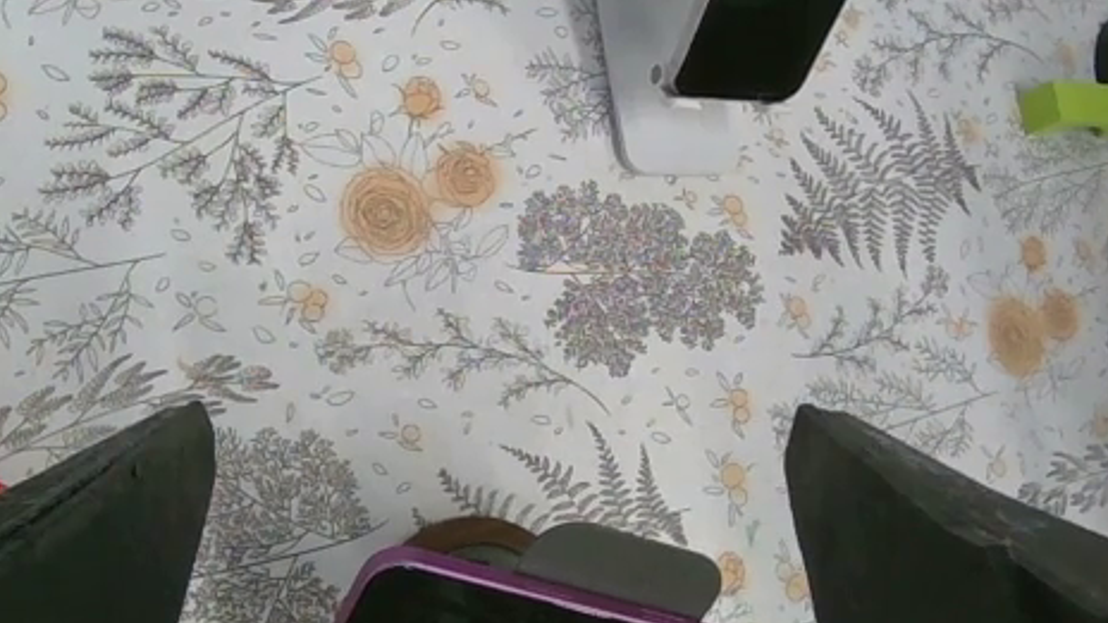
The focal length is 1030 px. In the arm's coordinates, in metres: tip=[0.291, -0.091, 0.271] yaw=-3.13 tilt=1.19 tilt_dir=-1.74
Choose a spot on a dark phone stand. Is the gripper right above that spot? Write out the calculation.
Dark phone stand: at (588, 557)
Where the gripper would land: (220, 529)
Gap right in the picture ≈ 0.093 m
Gap up in the picture ≈ -0.012 m
Picture right, in the arm's axes = (cos(yaw), sin(yaw)) = (cos(-3.13), sin(-3.13)) = (-1.000, -0.012)
Picture up, in the arm's axes = (-sin(yaw), cos(yaw)) = (0.012, -1.000)
Move = gap right · picture right + gap up · picture up = 0.093 · (-1.000, -0.012) + (-0.012) · (0.012, -1.000) = (-0.093, 0.011) m
Target = tip + move = (0.291, -0.091) + (-0.093, 0.011) = (0.198, -0.080) m
Distance to move = √((-0.093)² + 0.011²) = 0.094 m
Lined up (within 0.02 m)? 0.094 ≥ 0.02, so no
